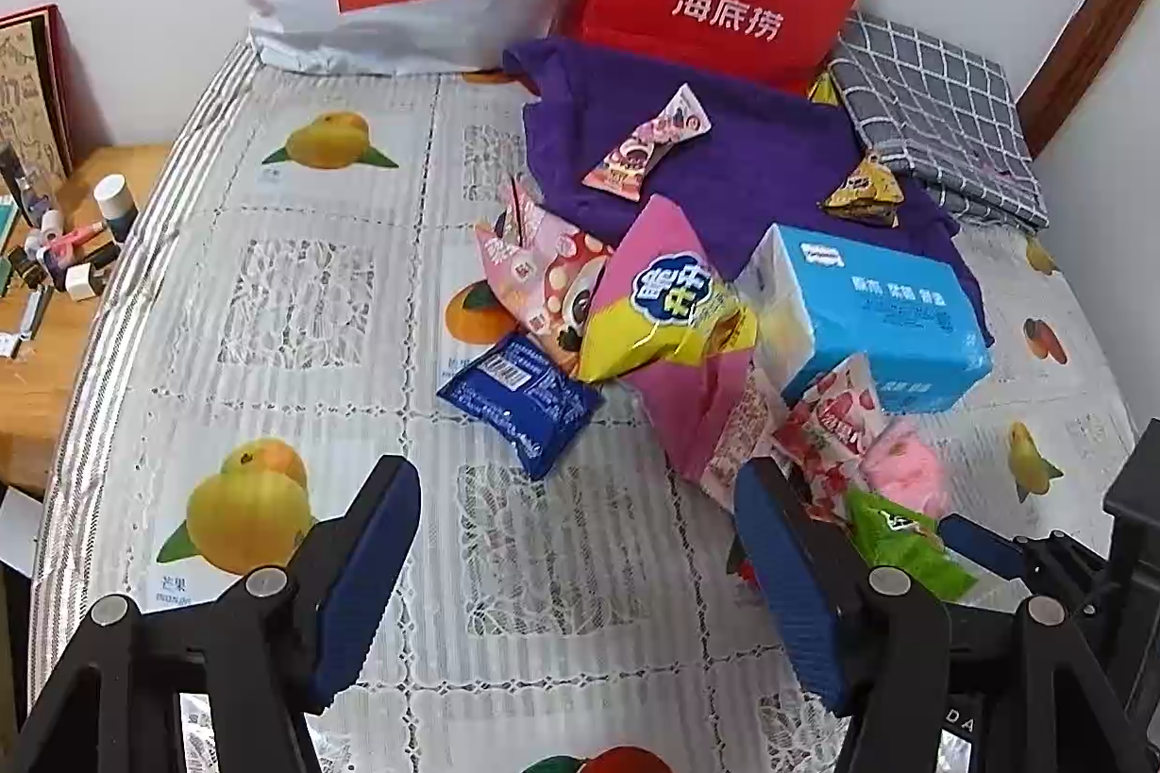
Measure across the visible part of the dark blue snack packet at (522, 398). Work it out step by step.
True size ≈ 5.7 cm
Edges: (478, 358), (570, 440)
Apparent size = √((570 - 478)² + (440 - 358)²) = 123 px
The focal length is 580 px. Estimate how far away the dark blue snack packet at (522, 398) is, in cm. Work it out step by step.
Distance from the camera = focal length × true size / apparent size = 580 × 5.7 / 123 = 26.9 cm
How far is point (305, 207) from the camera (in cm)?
30.6
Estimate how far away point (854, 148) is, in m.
0.479
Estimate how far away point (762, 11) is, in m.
0.417
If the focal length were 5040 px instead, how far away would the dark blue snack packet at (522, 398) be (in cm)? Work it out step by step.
Distance from the camera = focal length × true size / apparent size = 5040 × 5.7 / 123 = 233.6 cm
